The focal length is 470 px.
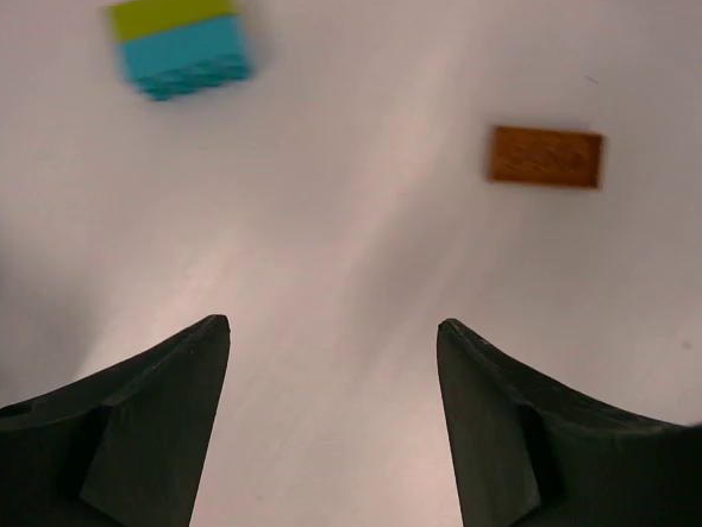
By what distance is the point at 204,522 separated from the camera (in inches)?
11.26

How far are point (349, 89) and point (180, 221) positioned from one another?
127mm

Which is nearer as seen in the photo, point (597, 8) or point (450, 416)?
point (450, 416)

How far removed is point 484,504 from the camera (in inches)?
3.76

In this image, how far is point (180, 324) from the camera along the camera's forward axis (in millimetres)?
279

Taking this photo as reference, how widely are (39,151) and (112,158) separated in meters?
0.044

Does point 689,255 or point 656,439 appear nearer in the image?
point 656,439

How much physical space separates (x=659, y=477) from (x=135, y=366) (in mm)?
94

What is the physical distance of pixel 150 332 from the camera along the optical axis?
11.00 inches

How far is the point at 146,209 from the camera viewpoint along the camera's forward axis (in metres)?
0.276

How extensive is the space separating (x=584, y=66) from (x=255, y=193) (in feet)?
0.681

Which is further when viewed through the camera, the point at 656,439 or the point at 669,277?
the point at 669,277

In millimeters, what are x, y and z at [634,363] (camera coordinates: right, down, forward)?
(175, 62, 284)

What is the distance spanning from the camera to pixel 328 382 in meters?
0.282

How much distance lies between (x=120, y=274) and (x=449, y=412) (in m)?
0.225

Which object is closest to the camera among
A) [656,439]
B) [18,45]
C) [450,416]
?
[656,439]

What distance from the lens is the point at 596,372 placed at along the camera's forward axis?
28.4 cm

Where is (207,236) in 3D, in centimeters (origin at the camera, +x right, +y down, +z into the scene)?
(-8.6, -1.6, 27.7)

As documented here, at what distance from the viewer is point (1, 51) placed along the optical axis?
0.270 meters

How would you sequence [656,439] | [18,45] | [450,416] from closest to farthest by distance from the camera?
1. [656,439]
2. [450,416]
3. [18,45]

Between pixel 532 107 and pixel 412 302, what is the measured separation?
0.135 m

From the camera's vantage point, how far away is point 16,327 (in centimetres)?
27.8

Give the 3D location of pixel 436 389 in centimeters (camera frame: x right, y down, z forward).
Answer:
(5.2, 7.7, 28.4)
